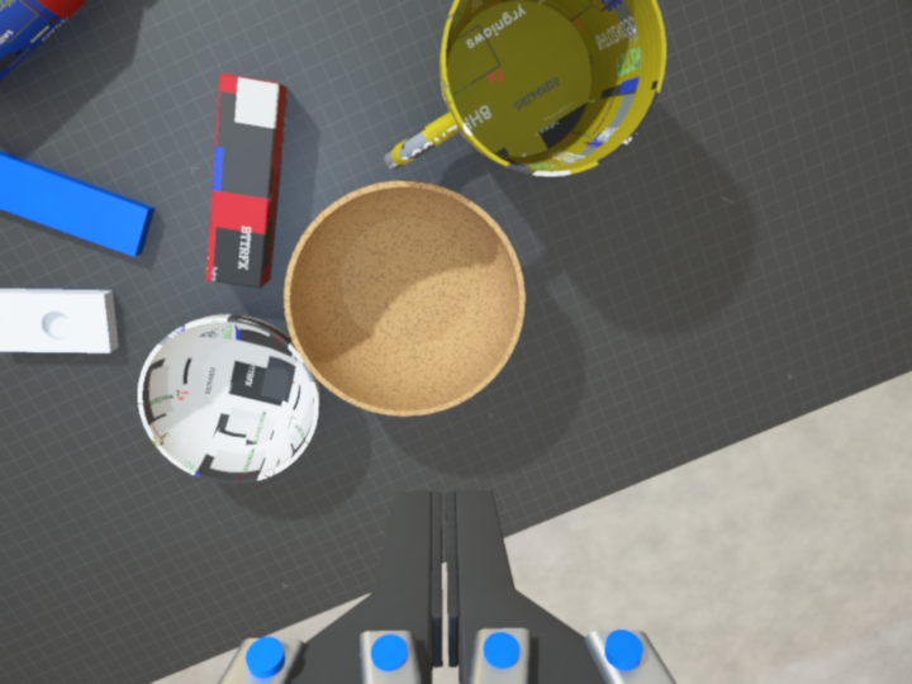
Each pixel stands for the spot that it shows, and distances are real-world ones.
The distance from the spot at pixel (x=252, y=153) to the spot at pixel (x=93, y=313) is 140 mm.
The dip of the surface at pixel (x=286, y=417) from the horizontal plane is 43°.
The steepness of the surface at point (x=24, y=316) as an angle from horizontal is 0°.
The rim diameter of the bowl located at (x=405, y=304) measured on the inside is 122 mm.
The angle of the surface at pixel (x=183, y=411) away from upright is 39°.
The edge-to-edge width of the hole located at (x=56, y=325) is 18 mm.
